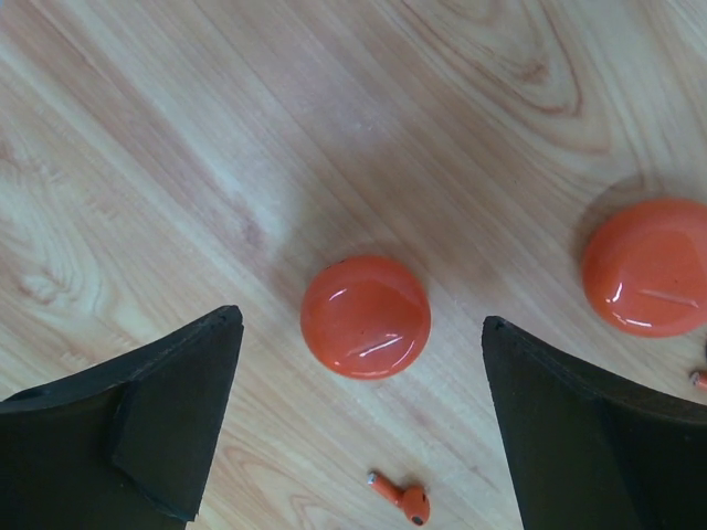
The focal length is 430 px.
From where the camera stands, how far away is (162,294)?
0.182 m

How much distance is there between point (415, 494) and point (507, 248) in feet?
0.413

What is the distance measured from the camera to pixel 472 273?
0.546 feet

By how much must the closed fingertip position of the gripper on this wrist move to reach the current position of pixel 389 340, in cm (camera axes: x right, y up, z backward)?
(1.1, -0.8, -0.8)

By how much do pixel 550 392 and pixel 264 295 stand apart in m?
0.118

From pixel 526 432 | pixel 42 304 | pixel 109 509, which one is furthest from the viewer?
pixel 42 304

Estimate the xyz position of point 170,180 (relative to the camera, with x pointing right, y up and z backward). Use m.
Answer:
(-0.072, 0.034, -0.163)

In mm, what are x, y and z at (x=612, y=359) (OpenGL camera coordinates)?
(103, -37, -175)

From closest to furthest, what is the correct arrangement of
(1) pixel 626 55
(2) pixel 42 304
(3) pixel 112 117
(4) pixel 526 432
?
(4) pixel 526 432, (1) pixel 626 55, (3) pixel 112 117, (2) pixel 42 304

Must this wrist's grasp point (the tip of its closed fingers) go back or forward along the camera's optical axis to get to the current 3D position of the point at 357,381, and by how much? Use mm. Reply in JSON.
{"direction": "forward", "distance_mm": 40}

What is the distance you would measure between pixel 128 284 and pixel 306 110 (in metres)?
0.105

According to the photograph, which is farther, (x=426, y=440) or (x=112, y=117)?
(x=426, y=440)

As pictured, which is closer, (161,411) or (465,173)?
(161,411)

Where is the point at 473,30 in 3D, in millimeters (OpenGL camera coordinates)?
(36, 76, -137)

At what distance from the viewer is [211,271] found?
0.176 meters

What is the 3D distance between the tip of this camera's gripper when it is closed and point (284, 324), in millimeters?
45

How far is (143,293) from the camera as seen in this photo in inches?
7.18

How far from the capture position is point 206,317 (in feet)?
0.439

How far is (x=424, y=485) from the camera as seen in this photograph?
208 millimetres

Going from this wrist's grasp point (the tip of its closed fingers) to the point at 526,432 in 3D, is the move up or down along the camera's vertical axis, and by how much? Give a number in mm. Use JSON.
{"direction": "down", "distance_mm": 22}

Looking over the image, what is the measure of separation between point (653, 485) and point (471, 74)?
0.409 feet

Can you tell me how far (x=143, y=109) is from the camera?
0.155 meters

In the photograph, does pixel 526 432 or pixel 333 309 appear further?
pixel 333 309

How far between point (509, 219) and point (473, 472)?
123 millimetres

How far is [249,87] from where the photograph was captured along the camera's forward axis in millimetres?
149

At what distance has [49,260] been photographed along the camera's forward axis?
181 millimetres

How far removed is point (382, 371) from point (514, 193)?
0.265 feet
